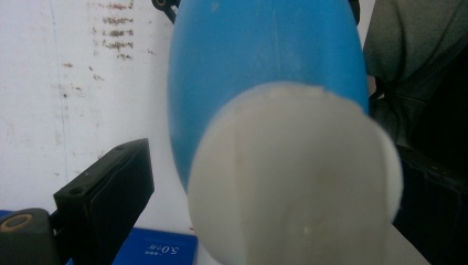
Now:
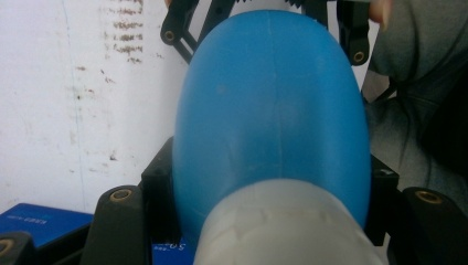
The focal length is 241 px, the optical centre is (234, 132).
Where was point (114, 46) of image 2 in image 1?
[103, 42]
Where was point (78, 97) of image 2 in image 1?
[65, 96]
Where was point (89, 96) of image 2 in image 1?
[77, 94]
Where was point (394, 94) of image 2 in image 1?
[382, 96]
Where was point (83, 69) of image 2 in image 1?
[70, 65]
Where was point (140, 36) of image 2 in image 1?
[131, 32]
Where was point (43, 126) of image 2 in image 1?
[26, 126]
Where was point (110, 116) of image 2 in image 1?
[99, 115]
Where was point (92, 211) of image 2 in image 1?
hidden
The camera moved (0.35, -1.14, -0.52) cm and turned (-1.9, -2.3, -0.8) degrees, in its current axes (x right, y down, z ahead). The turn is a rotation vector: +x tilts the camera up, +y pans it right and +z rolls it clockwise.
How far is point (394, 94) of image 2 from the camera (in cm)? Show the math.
Match in image 1: (382, 96)
Lens distortion: small
Corrected for the turn = (382, 96) rotated by (1.9, 2.3, 0.8) degrees = (397, 89)
Disparity in y = 89 - 94 = -5 px, too small to triangulate
Depth by eye ≈ 44.9 cm
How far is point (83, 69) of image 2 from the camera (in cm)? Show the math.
Match in image 1: (70, 65)
Lens distortion: small
Corrected for the turn = (70, 65) rotated by (1.9, 2.3, 0.8) degrees = (83, 56)
Disparity in y = 56 - 69 = -13 px
Pixels from centre = 56 - 132 = -76 px
Depth = (focal length · move down - pixels from centre · move ahead) / disparity = (241 · (-1.14) - (-76) · (-0.52)) / (-13) = (-274.74 - 39.52) / (-13) = -314.26 / (-13) = 24.2 cm
